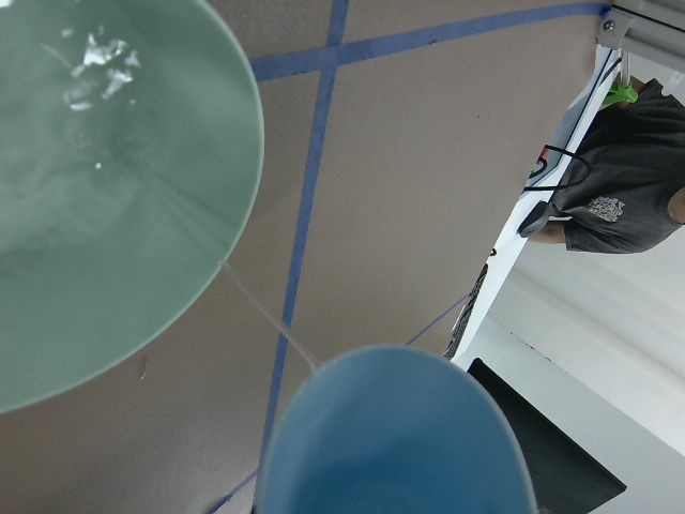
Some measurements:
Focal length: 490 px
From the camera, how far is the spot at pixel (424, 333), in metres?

Approx. 0.645 m

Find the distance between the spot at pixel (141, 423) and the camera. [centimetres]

Approx. 27.1 cm

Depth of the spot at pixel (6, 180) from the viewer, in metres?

Approx. 0.140 m

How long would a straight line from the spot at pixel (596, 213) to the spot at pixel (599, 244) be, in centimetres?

Approx. 13.2 cm

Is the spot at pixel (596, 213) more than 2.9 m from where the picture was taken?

No

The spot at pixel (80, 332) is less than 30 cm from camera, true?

Yes

